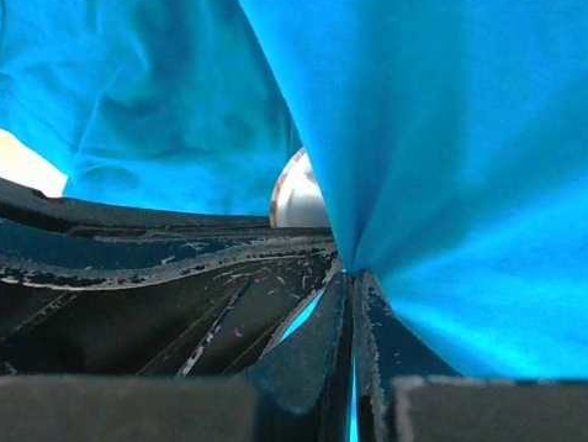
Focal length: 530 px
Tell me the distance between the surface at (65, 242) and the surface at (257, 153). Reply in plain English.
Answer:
Approximately 8.7 cm.
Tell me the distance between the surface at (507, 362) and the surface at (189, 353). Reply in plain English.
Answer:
Approximately 10.0 cm.
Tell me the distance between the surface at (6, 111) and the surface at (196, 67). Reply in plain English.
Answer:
Approximately 11.1 cm.
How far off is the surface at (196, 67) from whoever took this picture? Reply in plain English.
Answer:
It's about 18.5 cm away.
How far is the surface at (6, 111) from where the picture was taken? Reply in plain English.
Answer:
It's 24.6 cm away.
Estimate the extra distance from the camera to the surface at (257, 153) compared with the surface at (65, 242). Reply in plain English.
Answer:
Something like 7.5 cm.
